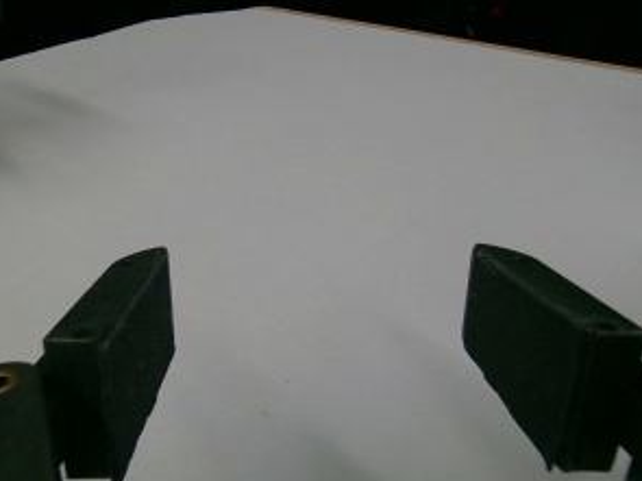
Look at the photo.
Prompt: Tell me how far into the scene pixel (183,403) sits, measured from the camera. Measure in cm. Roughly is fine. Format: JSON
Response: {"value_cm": 14}

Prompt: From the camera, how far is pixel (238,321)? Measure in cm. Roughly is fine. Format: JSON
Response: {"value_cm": 17}

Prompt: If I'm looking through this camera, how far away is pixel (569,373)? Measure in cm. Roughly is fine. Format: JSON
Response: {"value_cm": 7}

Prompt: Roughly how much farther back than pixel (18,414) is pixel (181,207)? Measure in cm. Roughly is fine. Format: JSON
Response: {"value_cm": 18}

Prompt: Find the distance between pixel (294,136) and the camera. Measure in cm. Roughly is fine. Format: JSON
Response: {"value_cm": 29}

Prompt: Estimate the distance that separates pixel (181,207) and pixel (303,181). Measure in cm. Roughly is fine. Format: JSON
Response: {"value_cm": 6}

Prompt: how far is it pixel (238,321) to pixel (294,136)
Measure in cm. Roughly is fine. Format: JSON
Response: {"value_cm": 15}

